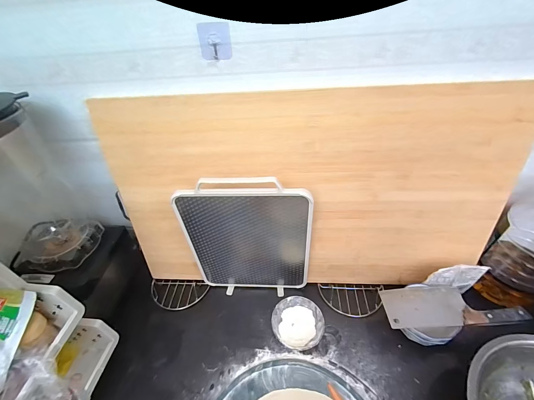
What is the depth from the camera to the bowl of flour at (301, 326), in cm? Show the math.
Opposite edges: (299, 295), (299, 351)
Actual span parallel to the image plane ≈ 13.5 cm
Span in pixels = 351 − 295 = 56 px
Focal length ≈ 250 px
Distance from the camera = focal length × actual span ÷ span in pixels = 250 × 13.5 ÷ 56 = 60.3 cm
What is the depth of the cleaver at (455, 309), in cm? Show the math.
Opposite edges: (386, 314), (525, 309)
Actual span parallel to the image plane ≈ 31.5 cm
Span in pixels = √((525 − 386)² + (314 − 309)²) = 139 px
Distance from the camera = focal length × actual span ÷ span in pixels = 250 × 31.5 ÷ 139 = 56.7 cm
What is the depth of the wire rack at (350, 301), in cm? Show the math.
Opposite edges: (317, 287), (383, 289)
Actual span parallel to the image plane ≈ 17.6 cm
Span in pixels = √((383 − 317)² + (289 − 287)²) = 66 px
Distance from the camera = focal length × actual span ÷ span in pixels = 250 × 17.6 ÷ 66 = 66.7 cm
